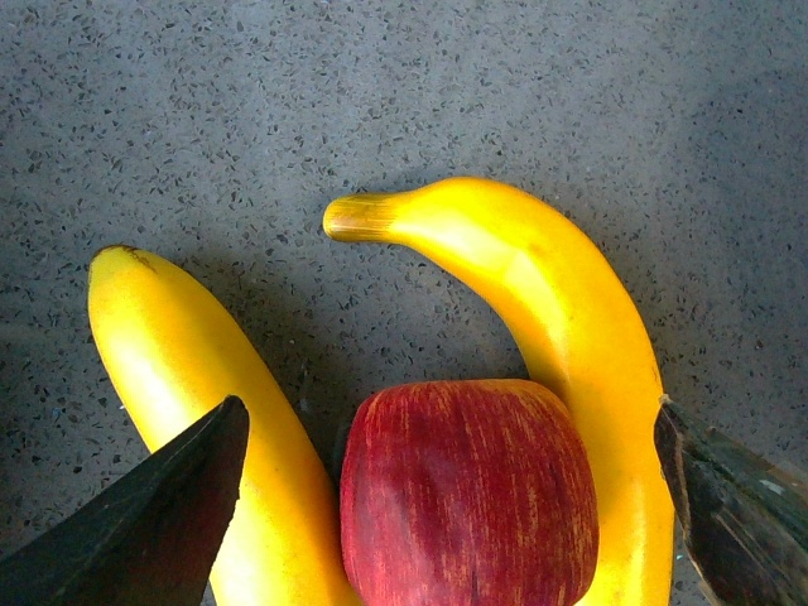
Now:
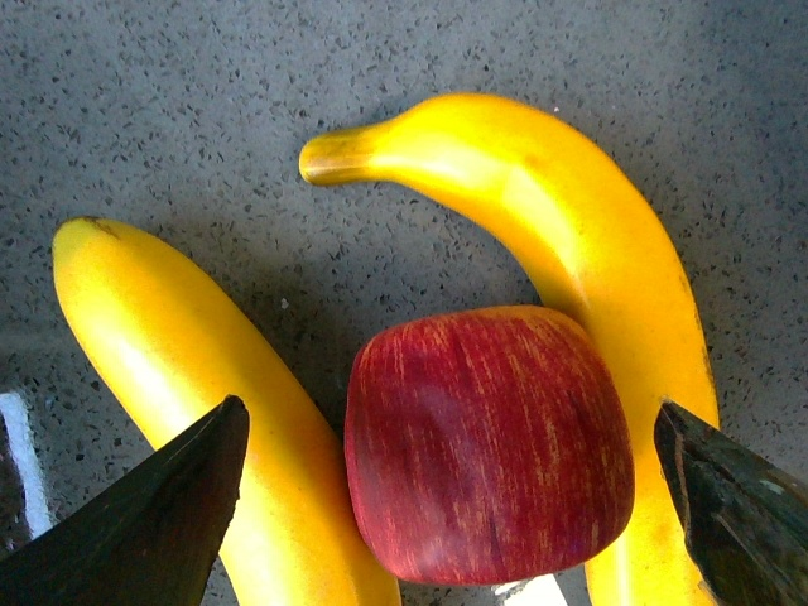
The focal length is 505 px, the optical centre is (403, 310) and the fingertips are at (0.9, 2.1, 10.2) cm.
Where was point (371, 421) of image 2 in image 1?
[373, 471]
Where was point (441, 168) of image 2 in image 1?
[452, 242]
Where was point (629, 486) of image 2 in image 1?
[593, 555]
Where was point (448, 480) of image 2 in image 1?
[439, 534]
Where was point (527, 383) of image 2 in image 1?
[516, 454]
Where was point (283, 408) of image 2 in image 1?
[287, 447]
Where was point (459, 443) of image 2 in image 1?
[452, 501]
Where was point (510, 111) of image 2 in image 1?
[520, 201]
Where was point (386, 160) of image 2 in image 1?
[404, 228]
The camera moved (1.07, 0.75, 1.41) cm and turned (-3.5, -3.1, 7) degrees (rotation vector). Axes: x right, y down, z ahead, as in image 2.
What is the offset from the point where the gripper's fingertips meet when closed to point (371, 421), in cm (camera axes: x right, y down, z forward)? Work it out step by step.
Same point in image 1: (373, 471)
Lens distortion: small
With the camera's turn undone = (373, 471) rotated by (3.5, 3.1, -7) degrees = (418, 438)
Parallax in x = 418 - 371 = 47 px
Pixels from centre = 418 - 403 = 15 px
Depth = (focal length * move right - pixels from centre * move ahead) / parallax = (505 * 1.07 - 15 * 1.41) / 47 = (540.35 - 21.15) / 47 = 519.2 / 47 = 11.0 cm
Right of the camera = (x - centre x) * depth / focal length = (371 - 403) * 11.0 / 505 = -0.7 cm
Down from the camera = (y - centre y) * depth / focal length = (421 - 310) * 11.0 / 505 = 2.4 cm
From the fingertips = (right, down, depth) - fingertips = (-0.7, 2.4, 11.0) - (0.9, 2.1, 10.2) = (-1.6, 0.3, 0.8) cm
Between the fingers? maybe
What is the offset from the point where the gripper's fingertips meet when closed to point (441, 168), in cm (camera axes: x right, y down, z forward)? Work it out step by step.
Same point in image 1: (452, 242)
Lens distortion: small
With the camera's turn undone = (452, 242) rotated by (3.5, 3.1, -7) degrees = (470, 203)
Parallax in y = 203 - 168 = 35 px
Pixels from centre = 203 - 310 = -107 px
Depth = (focal length * move down - pixels from centre * move ahead) / parallax = (505 * 0.75 - (-107) * 1.41) / 35 = (378.75 - (-150.87)) / 35 = 529.62 / 35 = 15.1 cm
Right of the camera = (x - centre x) * depth / focal length = (441 - 403) * 15.1 / 505 = 1.1 cm
Down from the camera = (y - centre y) * depth / focal length = (168 - 310) * 15.1 / 505 = -4.2 cm
From the fingertips = (right, down, depth) - fingertips = (1.1, -4.2, 15.1) - (0.9, 2.1, 10.2) = (0.2, -6.3, 4.9) cm
Between the fingers? no
